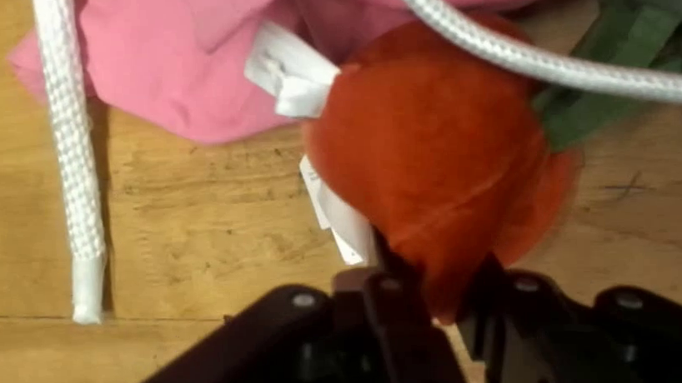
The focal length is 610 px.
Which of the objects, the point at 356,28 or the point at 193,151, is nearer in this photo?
the point at 356,28

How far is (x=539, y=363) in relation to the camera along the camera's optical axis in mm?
101

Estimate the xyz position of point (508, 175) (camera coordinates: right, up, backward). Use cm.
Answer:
(3.9, 0.4, -14.6)

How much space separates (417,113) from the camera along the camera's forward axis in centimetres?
14.8

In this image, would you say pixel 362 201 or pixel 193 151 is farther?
pixel 193 151

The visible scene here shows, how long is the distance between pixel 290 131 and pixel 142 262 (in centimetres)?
9.2

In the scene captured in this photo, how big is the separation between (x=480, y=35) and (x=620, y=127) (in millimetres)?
70

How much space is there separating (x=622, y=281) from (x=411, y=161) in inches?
3.83

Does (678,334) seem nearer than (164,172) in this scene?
Yes

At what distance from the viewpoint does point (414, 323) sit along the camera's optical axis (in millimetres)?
108

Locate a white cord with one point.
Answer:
(659,87)

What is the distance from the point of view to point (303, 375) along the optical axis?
4.71 inches

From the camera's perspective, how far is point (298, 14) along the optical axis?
0.602 feet

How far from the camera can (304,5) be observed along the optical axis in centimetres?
18.1

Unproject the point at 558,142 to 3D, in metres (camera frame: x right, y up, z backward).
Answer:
(0.060, 0.014, -0.172)

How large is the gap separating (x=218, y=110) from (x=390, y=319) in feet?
0.40

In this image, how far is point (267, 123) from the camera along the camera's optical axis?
0.687 feet

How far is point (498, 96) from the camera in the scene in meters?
0.15
